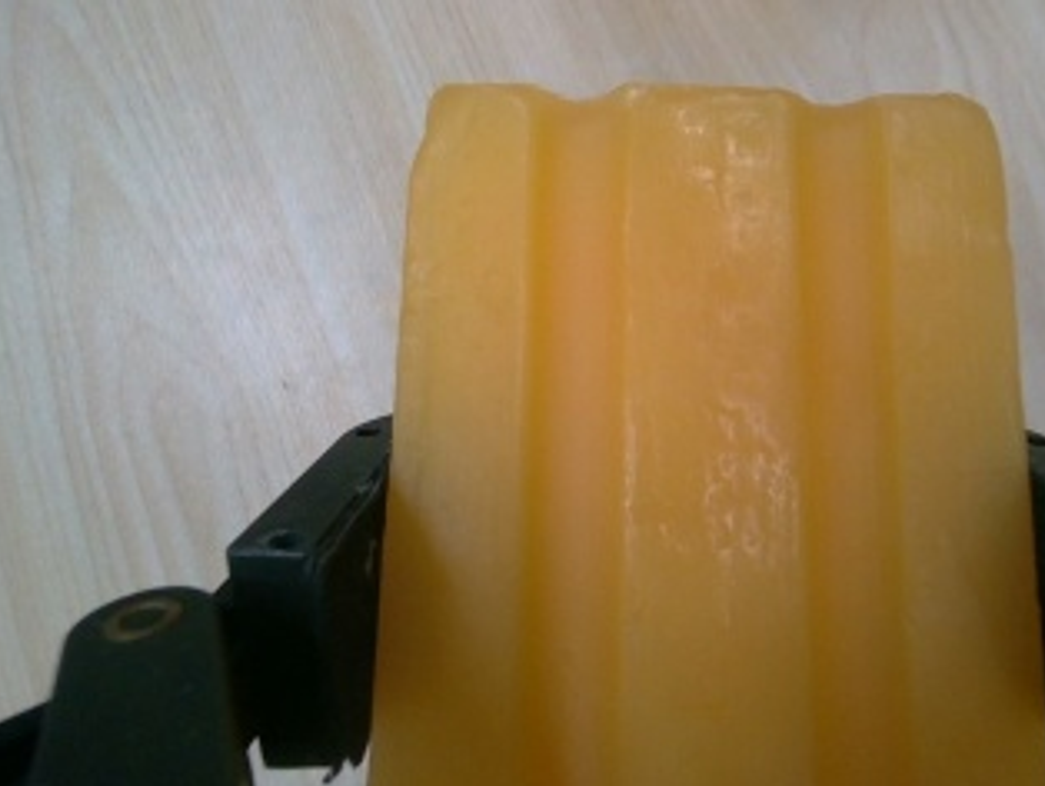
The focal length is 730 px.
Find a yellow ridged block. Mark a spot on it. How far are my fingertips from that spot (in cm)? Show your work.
Where the fingertips would meet: pixel (675, 441), depth ≈ 11.2 cm
Yellow ridged block: pixel (710, 571), depth ≈ 7.3 cm
Forward = object depth − fingertip depth = 7.3 − 11.2 = -3.9 cm
Right of the fingertips ≈ 0.0 cm
Down from the fingertips ≈ 1.1 cm
Distance = √(forward² + right² + down²) = √((-3.9)² + 0.0² + 1.1²) = 4.1 cm
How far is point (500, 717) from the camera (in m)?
0.072
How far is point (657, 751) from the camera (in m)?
0.069
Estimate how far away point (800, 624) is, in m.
0.073
